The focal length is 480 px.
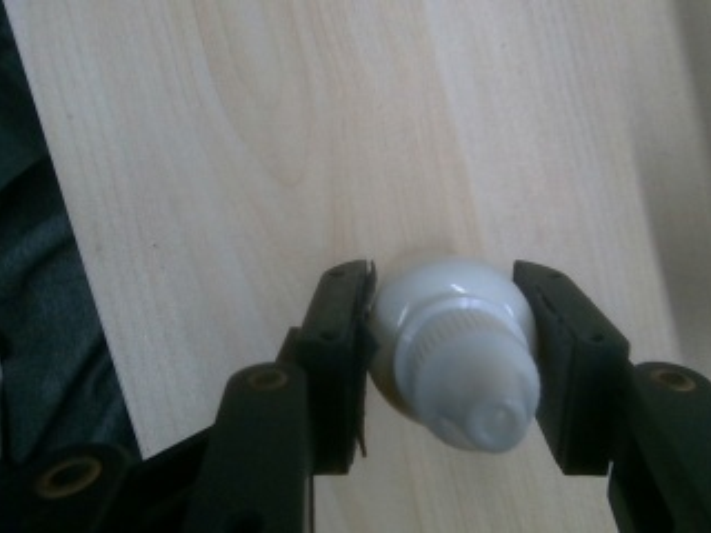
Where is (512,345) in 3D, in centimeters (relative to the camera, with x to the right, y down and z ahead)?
(2.4, 1.2, 7.2)

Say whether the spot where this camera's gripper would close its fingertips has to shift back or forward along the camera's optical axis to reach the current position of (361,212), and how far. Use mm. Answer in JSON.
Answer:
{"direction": "forward", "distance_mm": 30}

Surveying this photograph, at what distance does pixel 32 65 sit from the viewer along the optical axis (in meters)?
0.141

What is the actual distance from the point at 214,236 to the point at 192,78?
0.045 m

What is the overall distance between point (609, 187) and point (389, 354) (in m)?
0.095

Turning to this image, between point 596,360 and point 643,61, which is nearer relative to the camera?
point 596,360

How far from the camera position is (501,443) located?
0.067 meters

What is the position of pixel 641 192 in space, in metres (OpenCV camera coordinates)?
(0.085, -0.022, 0.136)

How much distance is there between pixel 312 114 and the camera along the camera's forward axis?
139 millimetres

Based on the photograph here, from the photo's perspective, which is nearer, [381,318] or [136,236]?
[381,318]

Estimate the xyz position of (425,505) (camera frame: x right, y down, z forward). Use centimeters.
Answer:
(2.2, 7.4, 14.8)

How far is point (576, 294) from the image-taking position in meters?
0.087

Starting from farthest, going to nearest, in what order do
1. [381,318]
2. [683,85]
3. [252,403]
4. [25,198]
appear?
[25,198]
[683,85]
[381,318]
[252,403]

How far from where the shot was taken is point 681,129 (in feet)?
0.439

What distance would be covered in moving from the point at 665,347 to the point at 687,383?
0.089 meters

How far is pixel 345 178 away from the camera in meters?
0.140

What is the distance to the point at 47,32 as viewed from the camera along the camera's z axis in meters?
0.140

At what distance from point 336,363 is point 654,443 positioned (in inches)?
1.74

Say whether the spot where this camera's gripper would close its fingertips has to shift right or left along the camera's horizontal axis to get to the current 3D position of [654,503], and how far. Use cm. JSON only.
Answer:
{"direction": "right", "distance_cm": 2.1}

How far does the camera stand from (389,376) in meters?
0.083

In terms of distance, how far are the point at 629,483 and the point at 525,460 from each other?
0.086 meters

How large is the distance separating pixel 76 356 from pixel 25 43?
13.7 centimetres

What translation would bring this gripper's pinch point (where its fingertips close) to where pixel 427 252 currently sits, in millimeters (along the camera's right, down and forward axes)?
(3, -11, 30)

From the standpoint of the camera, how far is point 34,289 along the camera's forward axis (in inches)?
8.76

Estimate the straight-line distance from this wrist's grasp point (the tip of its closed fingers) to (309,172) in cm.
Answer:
5.4

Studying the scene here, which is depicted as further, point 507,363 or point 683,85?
point 683,85

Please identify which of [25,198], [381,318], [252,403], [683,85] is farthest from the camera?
[25,198]
